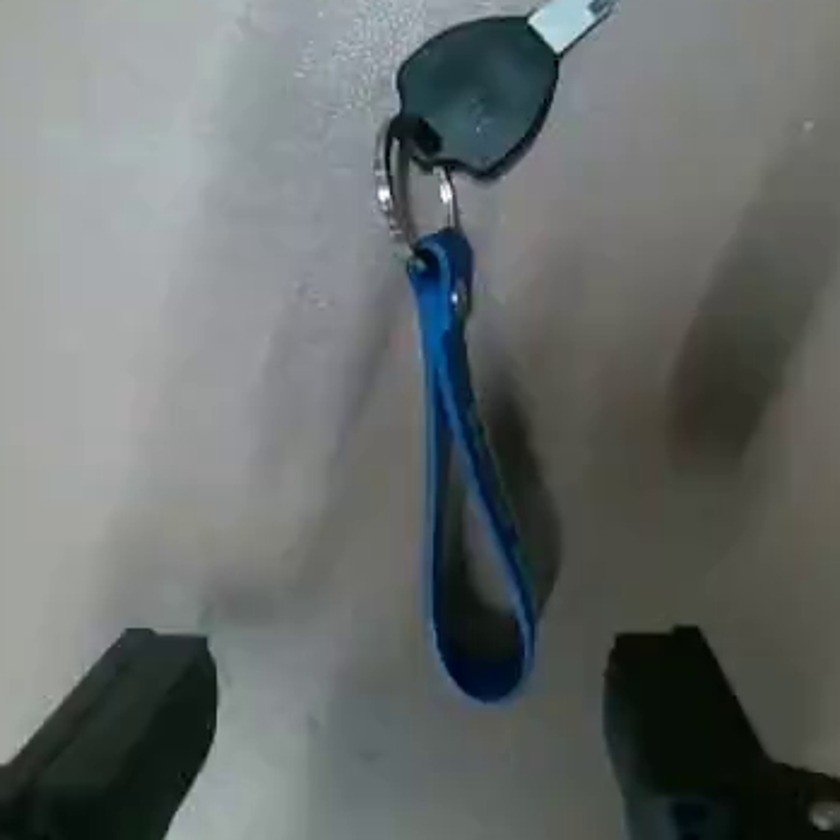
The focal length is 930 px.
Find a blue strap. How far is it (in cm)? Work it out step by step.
Location: (484, 648)
Opposite edges: (428, 236), (495, 701)
Size in the image = sqrt((495 - 428)**2 + (701 - 236)**2) = 470 px
Physical size ~ 9.8 cm
Depth = focal length * physical size / size in the image = 930 * 9.8 / 470 = 19.4 cm
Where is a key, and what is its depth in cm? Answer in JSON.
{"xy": [480, 83], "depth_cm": 18.0}
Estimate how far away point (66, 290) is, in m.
0.188
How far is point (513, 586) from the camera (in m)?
0.189
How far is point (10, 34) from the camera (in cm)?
17.9
